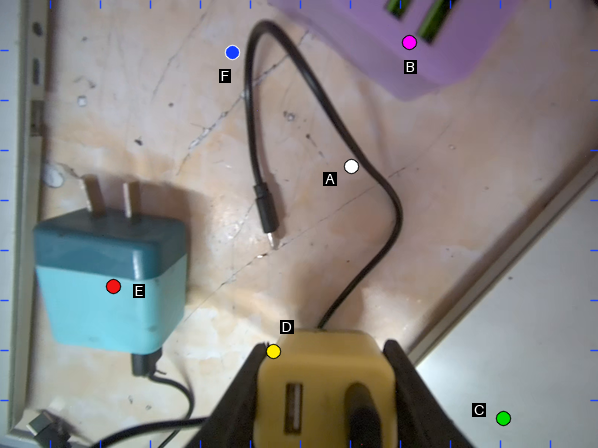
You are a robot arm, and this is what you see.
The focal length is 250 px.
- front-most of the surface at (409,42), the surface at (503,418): the surface at (409,42)
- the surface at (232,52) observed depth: 90 mm
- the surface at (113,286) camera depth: 95 mm
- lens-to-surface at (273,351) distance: 84 mm
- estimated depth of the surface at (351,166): 98 mm
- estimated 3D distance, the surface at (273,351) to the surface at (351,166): 68 mm
